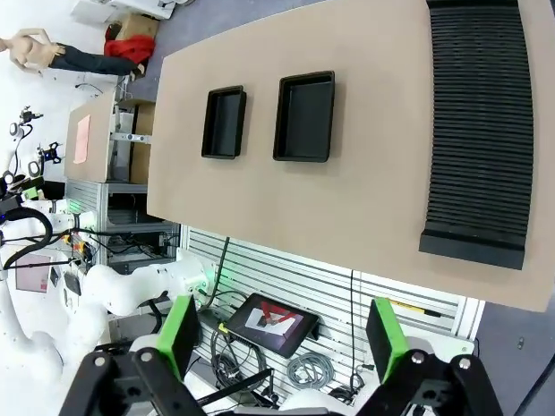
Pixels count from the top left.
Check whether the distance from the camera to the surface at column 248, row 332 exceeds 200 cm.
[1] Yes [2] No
2
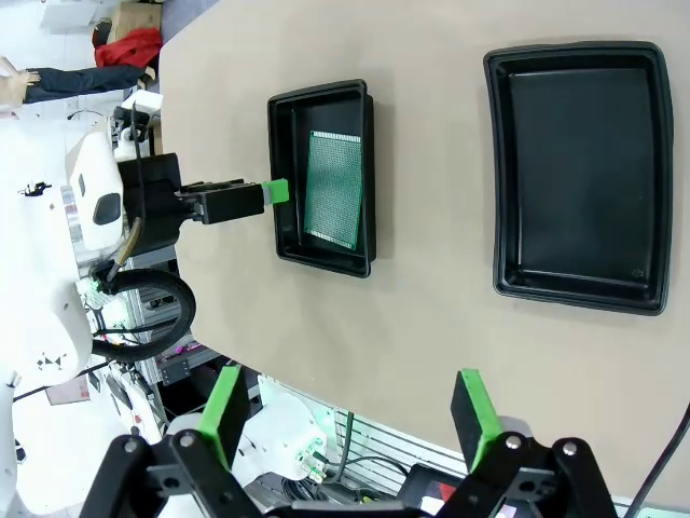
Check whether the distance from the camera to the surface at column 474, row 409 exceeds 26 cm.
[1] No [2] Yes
1
